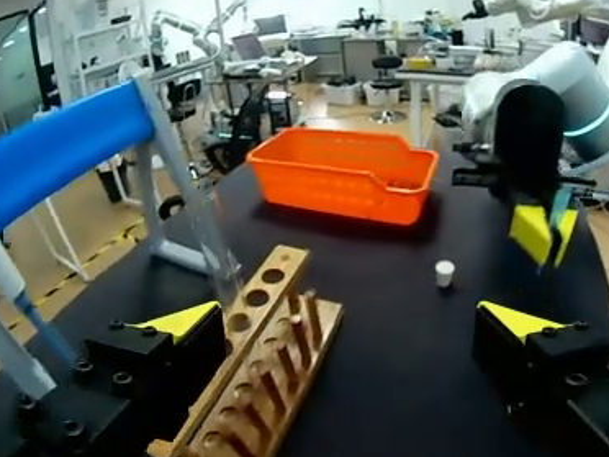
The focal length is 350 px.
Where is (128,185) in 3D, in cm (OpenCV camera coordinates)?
(-139.2, -28.8, 247.3)

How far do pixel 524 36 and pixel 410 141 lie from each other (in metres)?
2.748

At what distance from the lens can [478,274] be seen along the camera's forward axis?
1.288 ft

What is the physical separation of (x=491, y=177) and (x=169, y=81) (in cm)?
323.4

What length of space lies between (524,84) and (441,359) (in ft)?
0.879

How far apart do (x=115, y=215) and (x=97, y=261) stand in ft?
1.803

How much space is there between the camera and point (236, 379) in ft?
1.018

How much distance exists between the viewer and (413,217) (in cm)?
48.4

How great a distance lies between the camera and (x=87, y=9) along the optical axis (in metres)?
3.203

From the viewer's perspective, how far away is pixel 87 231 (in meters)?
2.119

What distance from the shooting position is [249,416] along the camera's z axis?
9.23 inches

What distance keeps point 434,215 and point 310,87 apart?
14.965ft

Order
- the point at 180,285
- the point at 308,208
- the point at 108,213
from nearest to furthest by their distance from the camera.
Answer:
the point at 180,285 < the point at 308,208 < the point at 108,213

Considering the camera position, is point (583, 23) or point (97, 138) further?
point (583, 23)

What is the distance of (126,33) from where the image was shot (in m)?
3.891

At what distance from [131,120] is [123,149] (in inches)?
1.31

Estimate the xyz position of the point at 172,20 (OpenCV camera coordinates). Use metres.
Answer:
(-1.119, -1.607, 2.283)

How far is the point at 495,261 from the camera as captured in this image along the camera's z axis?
1.327 ft

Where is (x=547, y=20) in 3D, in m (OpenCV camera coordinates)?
(1.121, -0.944, 1.103)

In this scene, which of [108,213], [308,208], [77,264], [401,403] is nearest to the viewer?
[401,403]

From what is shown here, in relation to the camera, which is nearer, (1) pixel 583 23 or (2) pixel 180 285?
(2) pixel 180 285

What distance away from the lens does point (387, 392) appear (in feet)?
0.958

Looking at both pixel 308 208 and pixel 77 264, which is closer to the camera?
pixel 308 208
